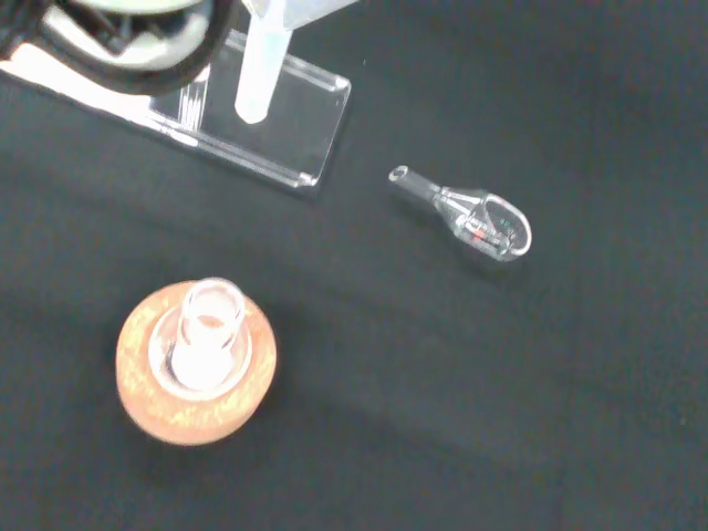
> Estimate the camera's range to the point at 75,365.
approx. 35.3 cm
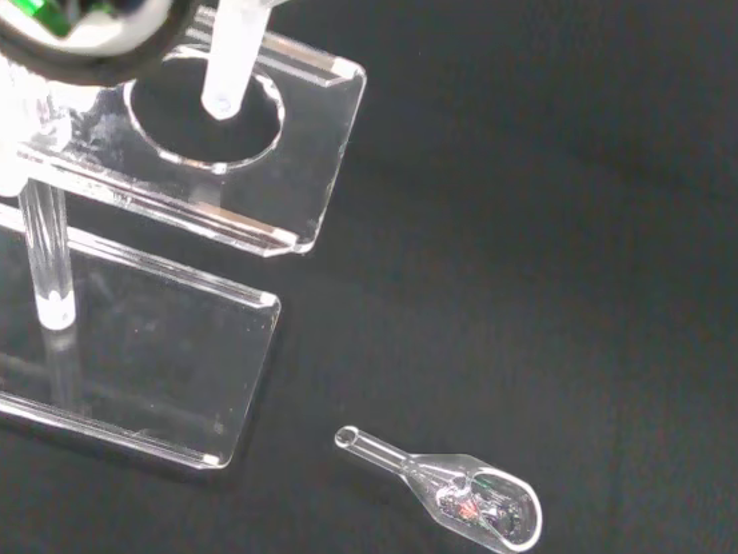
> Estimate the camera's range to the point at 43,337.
approx. 38.7 cm
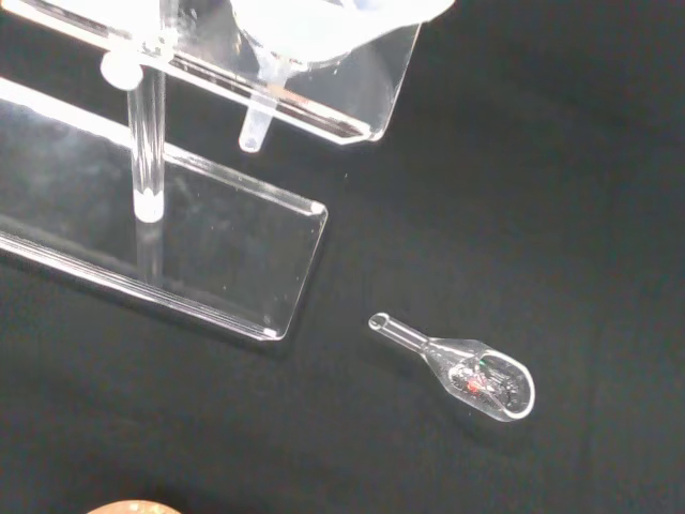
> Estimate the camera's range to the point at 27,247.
approx. 36.5 cm
